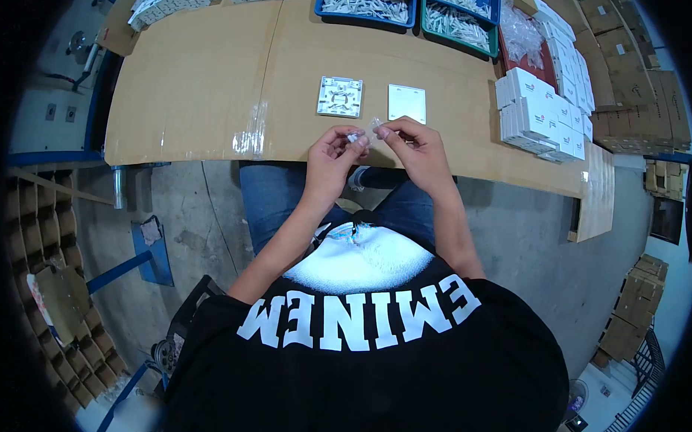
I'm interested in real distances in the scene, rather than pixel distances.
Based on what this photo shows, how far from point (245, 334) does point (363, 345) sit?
0.493 feet

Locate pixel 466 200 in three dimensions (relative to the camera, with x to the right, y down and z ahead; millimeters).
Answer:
(721, -92, 1235)

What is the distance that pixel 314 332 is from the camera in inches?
9.68

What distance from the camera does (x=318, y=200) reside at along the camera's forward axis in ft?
1.110

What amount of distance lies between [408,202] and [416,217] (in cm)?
6.0

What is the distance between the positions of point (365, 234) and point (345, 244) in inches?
1.36

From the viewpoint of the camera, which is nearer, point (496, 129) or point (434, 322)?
point (434, 322)

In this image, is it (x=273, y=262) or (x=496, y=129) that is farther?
(x=496, y=129)

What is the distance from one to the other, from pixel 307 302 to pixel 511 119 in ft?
1.902

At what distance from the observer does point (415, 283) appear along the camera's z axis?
1.061 ft

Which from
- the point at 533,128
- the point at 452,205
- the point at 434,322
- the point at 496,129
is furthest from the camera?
the point at 496,129

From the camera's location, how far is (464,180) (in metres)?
1.164

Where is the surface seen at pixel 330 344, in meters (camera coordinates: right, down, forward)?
(-0.019, 0.151, 0.237)

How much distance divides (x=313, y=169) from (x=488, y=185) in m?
1.270

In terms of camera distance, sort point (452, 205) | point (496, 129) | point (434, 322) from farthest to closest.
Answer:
point (496, 129), point (452, 205), point (434, 322)

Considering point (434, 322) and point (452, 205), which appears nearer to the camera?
point (434, 322)

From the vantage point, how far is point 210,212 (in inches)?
44.81

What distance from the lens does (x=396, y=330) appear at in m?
0.261

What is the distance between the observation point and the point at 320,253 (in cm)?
32.7

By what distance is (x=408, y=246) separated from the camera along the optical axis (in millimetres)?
356

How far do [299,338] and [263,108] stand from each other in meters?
0.438

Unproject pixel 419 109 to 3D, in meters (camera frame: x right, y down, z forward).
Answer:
(0.159, -0.231, 0.442)

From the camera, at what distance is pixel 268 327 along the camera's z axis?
0.846ft
